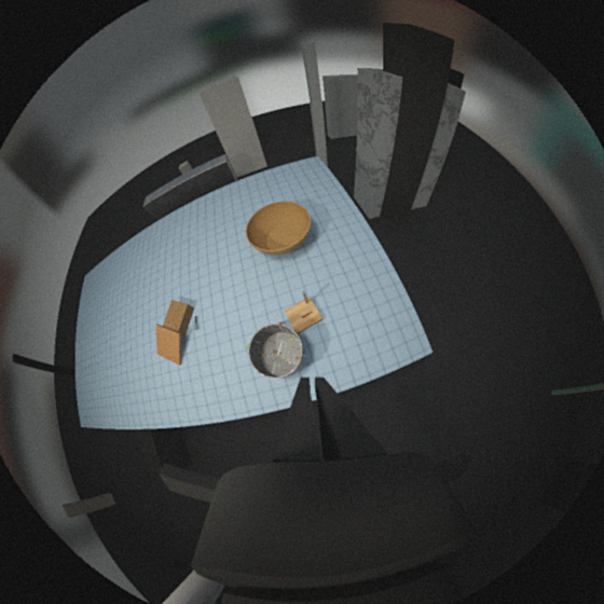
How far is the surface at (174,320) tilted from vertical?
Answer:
Approximately 90 deg
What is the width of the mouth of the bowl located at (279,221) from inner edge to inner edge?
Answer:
Approximately 16 centimetres
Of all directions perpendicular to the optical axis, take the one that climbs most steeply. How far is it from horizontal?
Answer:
Approximately 22 deg
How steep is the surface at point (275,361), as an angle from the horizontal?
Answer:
Approximately 0 deg
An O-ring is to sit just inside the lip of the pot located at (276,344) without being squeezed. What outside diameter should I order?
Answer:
Approximately 10 centimetres
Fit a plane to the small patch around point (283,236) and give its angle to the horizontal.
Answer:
Approximately 0 deg
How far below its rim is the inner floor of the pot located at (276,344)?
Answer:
Approximately 6 centimetres
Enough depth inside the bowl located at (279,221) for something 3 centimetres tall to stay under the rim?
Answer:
Yes
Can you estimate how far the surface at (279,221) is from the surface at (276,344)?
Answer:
Approximately 34 centimetres
